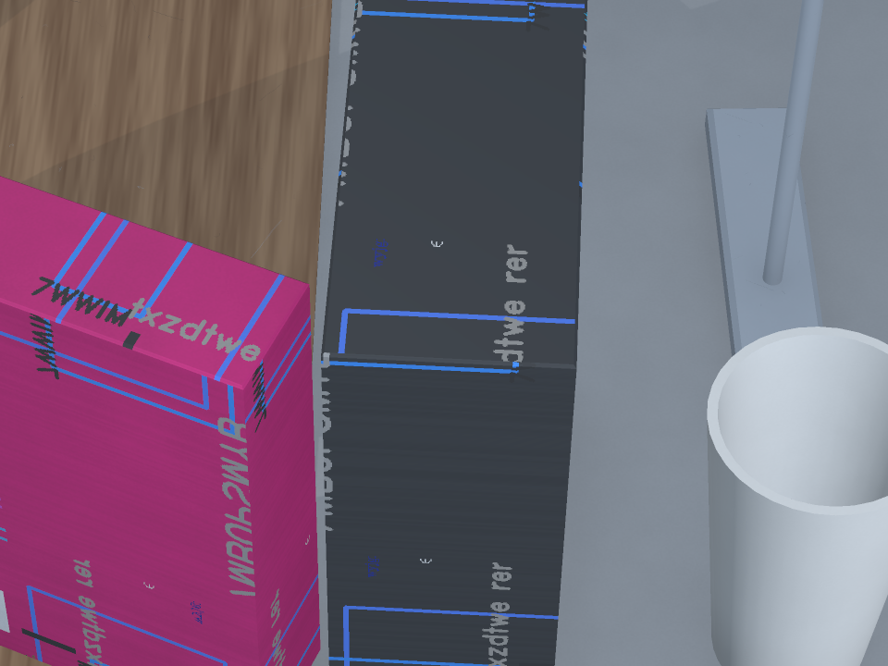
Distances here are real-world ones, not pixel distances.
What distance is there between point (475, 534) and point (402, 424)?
0.050 metres

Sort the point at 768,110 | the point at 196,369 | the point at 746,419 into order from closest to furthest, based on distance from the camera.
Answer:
1. the point at 196,369
2. the point at 746,419
3. the point at 768,110

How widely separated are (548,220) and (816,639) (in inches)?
7.22

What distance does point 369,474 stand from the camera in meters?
0.802

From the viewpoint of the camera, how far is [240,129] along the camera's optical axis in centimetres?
108.6

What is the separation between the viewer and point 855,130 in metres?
1.093

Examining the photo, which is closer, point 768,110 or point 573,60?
point 573,60

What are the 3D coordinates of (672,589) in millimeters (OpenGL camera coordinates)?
(71, -80, -966)

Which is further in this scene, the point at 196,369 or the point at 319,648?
the point at 319,648

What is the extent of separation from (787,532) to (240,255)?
26.3 cm

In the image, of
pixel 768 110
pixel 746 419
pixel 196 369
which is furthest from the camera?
pixel 768 110

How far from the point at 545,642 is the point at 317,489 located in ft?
0.501

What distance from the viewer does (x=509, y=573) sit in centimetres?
83.2

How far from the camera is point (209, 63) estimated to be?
1.107 m

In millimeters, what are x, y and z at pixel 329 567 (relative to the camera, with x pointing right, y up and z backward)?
(-31, -63, -835)

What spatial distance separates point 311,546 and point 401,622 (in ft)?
0.185

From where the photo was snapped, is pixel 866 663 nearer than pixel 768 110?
Yes

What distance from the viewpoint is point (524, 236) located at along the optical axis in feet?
2.595

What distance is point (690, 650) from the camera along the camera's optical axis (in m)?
0.952

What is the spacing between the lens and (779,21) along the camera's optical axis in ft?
3.698

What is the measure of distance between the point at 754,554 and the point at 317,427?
18.3cm

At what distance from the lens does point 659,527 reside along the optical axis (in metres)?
0.981

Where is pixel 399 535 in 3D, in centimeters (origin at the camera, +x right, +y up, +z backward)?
(-1.2, -5.4, -82.2)
